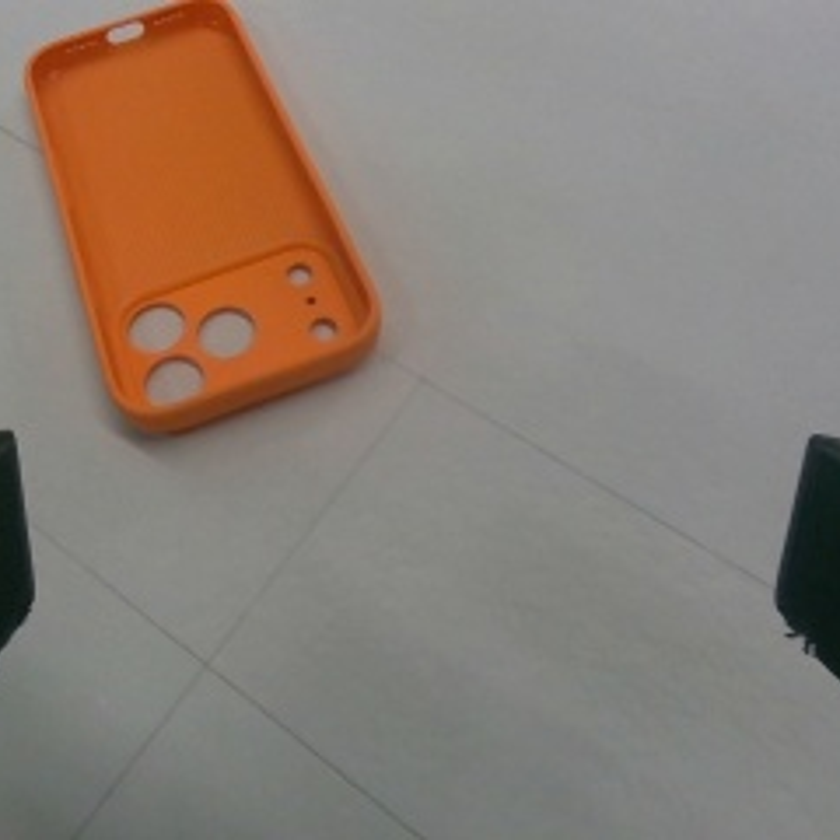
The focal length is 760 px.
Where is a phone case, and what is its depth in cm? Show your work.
Position in the image: (197, 211)
Opposite edges: (72, 252), (315, 171)
Span in pixels = sqrt((315 - 72)^2 + (252 - 171)^2) = 256 px
Real span: about 7.8 cm
Depth = focal length * real span / span in pixels = 760 * 7.8 / 256 = 23.2 cm
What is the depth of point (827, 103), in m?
0.24
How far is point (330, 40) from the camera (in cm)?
26.5
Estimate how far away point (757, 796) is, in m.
0.16
